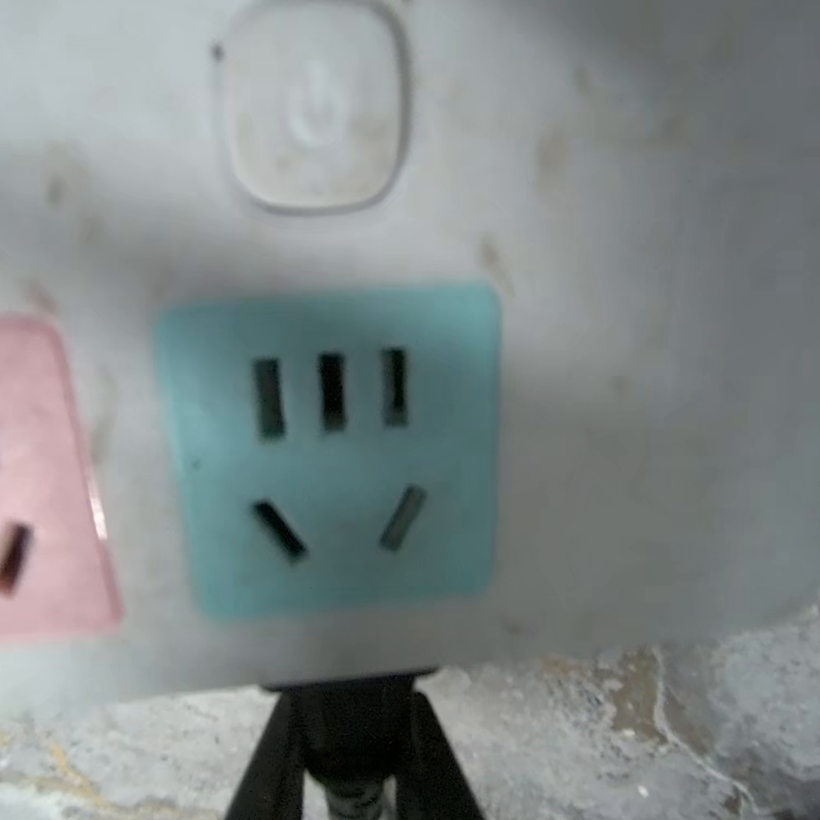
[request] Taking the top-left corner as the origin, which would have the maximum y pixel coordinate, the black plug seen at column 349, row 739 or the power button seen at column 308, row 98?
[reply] the black plug
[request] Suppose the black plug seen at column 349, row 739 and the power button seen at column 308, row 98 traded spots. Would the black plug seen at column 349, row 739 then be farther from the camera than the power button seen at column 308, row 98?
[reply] no
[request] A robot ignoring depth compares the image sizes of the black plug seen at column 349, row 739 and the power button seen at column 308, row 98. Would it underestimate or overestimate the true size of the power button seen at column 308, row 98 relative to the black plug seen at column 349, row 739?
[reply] overestimate
